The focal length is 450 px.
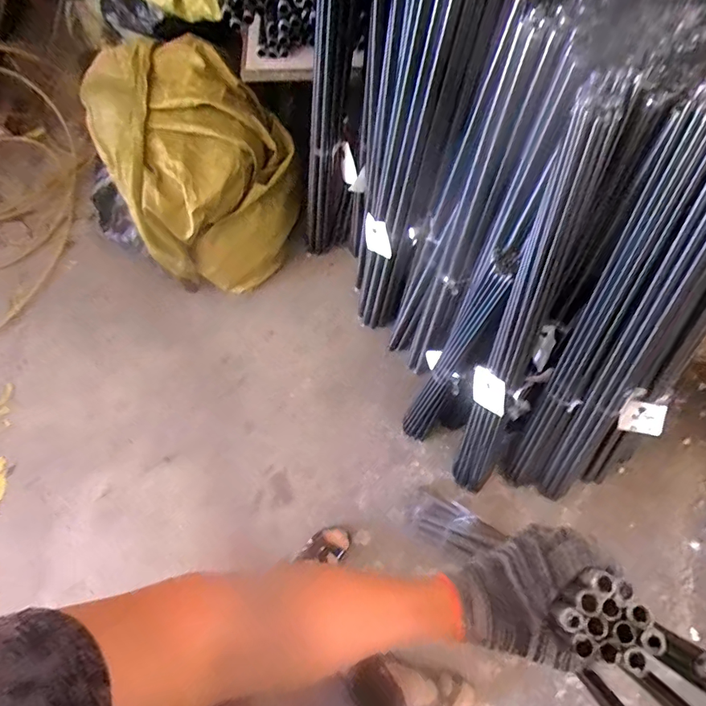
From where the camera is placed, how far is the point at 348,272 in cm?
135.1

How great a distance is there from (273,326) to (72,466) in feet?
2.19

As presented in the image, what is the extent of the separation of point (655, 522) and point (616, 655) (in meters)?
1.06

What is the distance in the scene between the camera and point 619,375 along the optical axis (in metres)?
0.81

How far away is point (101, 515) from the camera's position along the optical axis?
119.8cm

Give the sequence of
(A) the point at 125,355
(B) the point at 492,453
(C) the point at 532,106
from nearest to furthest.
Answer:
(C) the point at 532,106, (B) the point at 492,453, (A) the point at 125,355

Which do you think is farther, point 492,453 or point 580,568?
point 492,453

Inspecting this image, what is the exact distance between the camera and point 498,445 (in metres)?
1.17

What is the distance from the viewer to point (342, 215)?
123.7 centimetres

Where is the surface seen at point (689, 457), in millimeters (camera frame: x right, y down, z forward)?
(889, 277, 1188)

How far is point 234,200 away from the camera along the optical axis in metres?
1.16

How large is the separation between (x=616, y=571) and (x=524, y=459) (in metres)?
0.81

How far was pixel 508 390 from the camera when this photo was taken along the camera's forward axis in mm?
891

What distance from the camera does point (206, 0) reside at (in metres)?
1.07

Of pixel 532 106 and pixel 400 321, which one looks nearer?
pixel 532 106

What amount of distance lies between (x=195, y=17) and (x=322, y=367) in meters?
0.94

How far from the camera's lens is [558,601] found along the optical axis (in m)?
0.35

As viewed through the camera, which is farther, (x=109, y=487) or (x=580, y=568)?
(x=109, y=487)

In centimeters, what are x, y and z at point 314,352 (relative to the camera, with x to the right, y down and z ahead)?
(-11.2, -0.1, 131.8)

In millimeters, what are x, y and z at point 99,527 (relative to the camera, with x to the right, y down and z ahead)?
(-673, 464, 1193)

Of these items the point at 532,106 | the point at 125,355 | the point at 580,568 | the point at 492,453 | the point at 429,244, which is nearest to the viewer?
the point at 580,568

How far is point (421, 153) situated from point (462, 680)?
46.08 inches

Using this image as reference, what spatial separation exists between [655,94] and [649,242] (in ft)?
0.63
